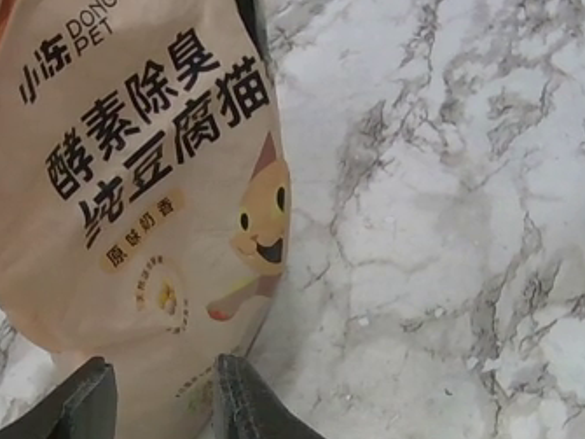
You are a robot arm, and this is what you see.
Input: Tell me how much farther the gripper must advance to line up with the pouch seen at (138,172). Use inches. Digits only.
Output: 5.9
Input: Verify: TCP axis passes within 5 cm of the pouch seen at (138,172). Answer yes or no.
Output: No.
